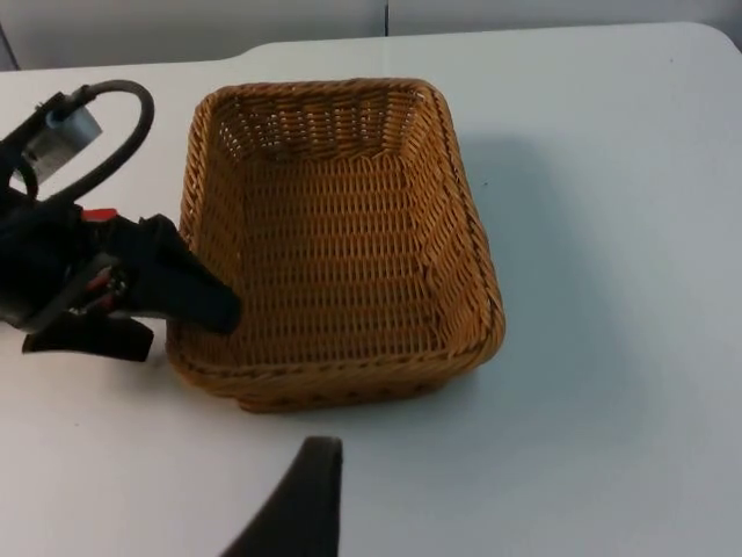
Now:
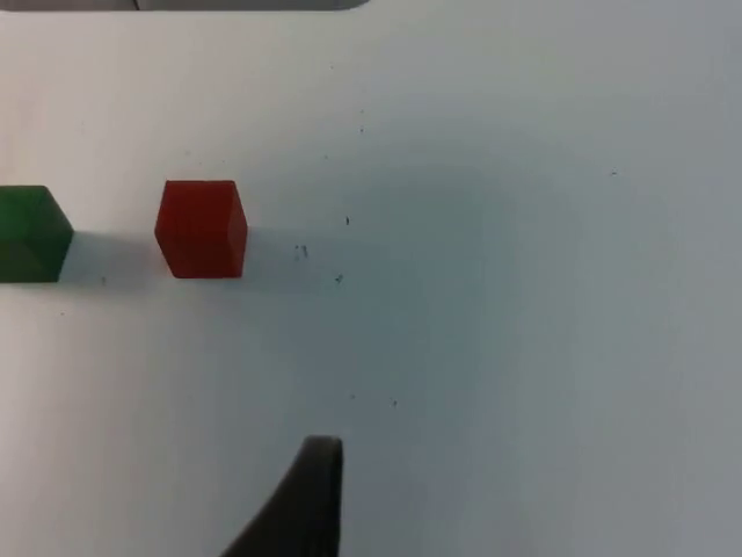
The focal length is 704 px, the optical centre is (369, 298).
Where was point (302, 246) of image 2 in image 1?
hidden
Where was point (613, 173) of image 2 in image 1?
[482, 184]
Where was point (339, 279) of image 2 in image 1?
hidden
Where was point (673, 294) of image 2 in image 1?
[544, 282]
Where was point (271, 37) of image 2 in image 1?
[151, 86]
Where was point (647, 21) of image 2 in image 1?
[501, 55]
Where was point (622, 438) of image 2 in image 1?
[509, 413]
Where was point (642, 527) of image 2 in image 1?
[535, 492]
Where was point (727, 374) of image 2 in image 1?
[599, 347]
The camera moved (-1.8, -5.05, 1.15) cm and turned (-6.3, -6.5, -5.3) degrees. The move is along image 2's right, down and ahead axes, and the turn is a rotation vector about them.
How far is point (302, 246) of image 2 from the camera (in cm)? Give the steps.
Match in image 1: hidden, so can't triangulate
Estimated depth ~ 53.1 cm
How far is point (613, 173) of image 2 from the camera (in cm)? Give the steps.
Match in image 1: (482, 184)
Lens distortion: small
Corrected for the turn = (482, 184) rotated by (6.3, 6.5, 5.3) degrees = (584, 114)
Parallax in y = 114 - 173 = -59 px
Pixels from centre = 114 - 298 = -184 px
Depth = (focal length * move down - pixels from centre * move ahead) / parallax = (704 * (-5.05) - (-184) * 1.15) / (-59) = (-3555.2 - (-211.6)) / (-59) = -3343.6 / (-59) = 56.7 cm
